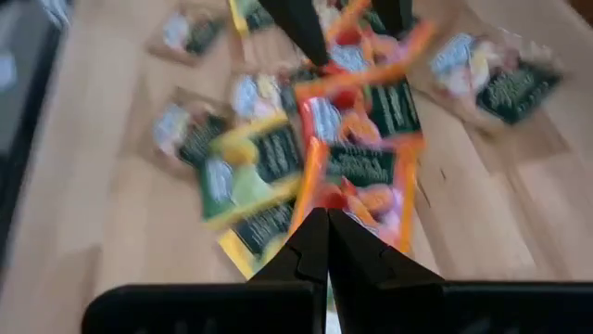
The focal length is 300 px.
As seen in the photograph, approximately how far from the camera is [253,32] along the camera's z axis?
267mm

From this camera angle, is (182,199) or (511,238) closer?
(511,238)

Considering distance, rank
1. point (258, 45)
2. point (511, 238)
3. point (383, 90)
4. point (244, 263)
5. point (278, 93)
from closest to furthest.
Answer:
1. point (511, 238)
2. point (244, 263)
3. point (383, 90)
4. point (278, 93)
5. point (258, 45)

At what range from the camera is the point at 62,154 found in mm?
274

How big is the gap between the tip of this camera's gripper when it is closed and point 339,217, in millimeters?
15

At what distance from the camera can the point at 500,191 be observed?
6.29 inches

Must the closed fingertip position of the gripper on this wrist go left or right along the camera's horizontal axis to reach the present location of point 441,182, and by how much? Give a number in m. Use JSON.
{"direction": "right", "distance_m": 0.069}

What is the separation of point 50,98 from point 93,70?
5.5 cm

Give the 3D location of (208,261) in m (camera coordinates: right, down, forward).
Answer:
(-0.059, 0.060, 0.190)

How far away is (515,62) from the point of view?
0.609ft

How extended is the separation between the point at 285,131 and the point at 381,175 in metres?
0.073

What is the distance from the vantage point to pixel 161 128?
24.6cm

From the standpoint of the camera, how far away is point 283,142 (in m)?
0.206

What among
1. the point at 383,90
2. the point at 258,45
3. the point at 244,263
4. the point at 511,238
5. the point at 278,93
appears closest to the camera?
the point at 511,238

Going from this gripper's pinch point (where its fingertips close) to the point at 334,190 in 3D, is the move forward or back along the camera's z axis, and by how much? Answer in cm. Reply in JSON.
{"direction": "forward", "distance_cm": 7.2}

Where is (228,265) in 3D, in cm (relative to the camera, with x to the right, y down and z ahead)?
(-4.6, 6.1, 18.5)

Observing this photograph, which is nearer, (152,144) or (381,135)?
(381,135)

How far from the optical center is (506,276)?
0.144m

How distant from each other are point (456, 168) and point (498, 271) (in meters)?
0.057

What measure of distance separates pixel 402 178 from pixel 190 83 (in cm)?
19.8

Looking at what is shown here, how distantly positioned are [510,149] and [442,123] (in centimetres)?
3.9

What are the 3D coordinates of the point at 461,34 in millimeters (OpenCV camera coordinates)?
(111, -91, 205)

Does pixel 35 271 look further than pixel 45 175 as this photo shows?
No

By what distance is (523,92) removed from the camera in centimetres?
17.7

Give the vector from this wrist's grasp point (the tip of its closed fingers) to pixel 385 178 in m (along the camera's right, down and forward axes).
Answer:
(0.039, -0.012, 0.069)

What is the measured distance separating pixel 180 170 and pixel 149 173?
31 mm

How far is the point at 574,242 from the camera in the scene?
14.2 centimetres
